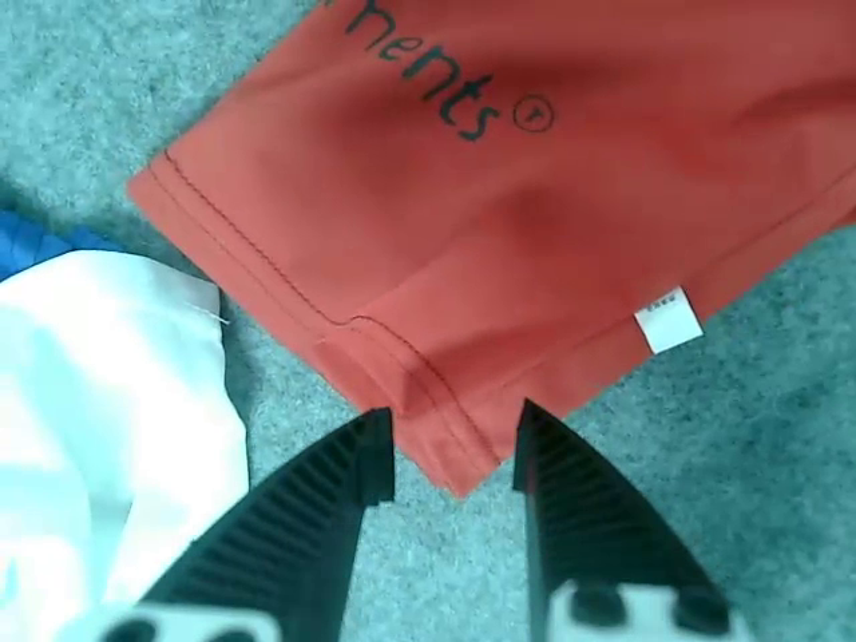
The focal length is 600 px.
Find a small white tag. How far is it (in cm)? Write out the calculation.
Position in the image: (666, 321)
Opposite edges: (644, 334), (692, 310)
Apparent size = √((692 − 644)² + (334 − 310)²) = 54 px
Physical size ≈ 1.6 cm
Depth = focal length × physical size ÷ apparent size = 600 × 1.6 ÷ 54 = 17.8 cm
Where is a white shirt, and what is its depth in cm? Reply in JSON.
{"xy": [107, 428], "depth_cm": 19.1}
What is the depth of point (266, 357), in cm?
20.5
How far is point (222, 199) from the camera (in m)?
0.179
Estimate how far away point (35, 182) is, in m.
0.197
